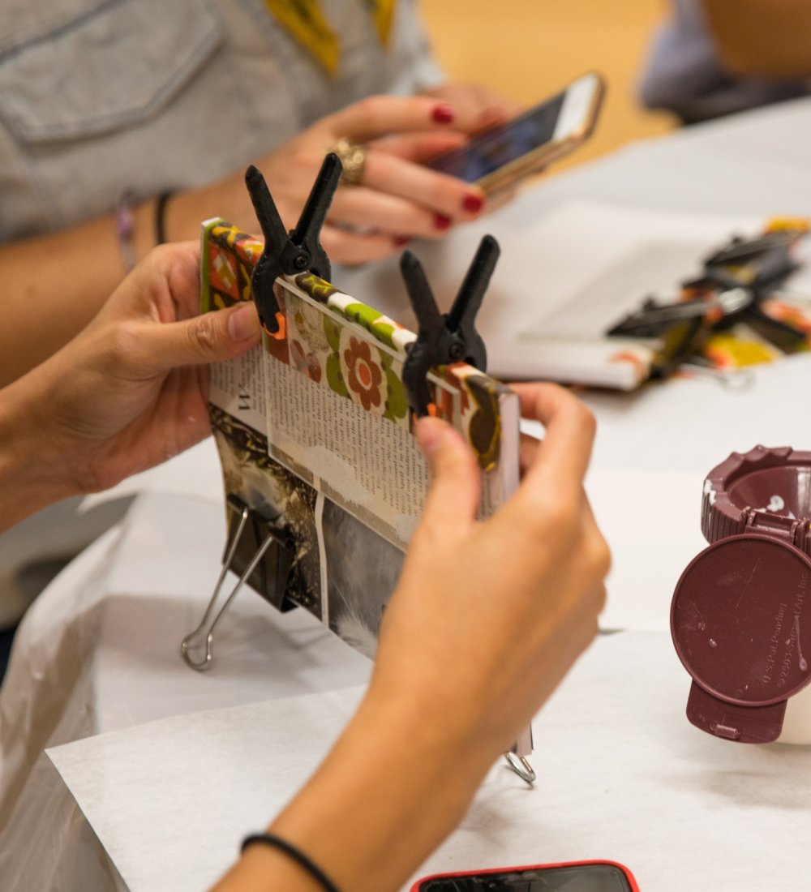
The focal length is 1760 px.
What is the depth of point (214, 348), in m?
0.735
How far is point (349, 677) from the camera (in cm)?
78.1
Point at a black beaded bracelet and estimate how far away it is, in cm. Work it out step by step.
Location: (161, 216)
Edge pixels: (158, 243), (167, 189)
Size in the image = sqrt((167 - 158)^2 + (243 - 189)^2) = 55 px
Real size ≈ 3.4 cm
Depth = focal length * real size / size in the image = 1760 * 3.4 / 55 = 108.8 cm
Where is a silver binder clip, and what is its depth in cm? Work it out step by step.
Location: (226, 565)
Edge pixels: (189, 666), (250, 510)
Size in the image = sqrt((250 - 189)^2 + (666 - 510)^2) = 168 px
Real size ≈ 7.5 cm
Depth = focal length * real size / size in the image = 1760 * 7.5 / 168 = 78.6 cm
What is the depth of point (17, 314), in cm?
107.8
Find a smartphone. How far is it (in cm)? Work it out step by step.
Location: (526, 139)
Edge pixels: (456, 177), (603, 95)
Size in the image = sqrt((603 - 456)^2 + (177 - 95)^2) = 168 px
Real size ≈ 10.1 cm
Depth = focal length * real size / size in the image = 1760 * 10.1 / 168 = 105.8 cm
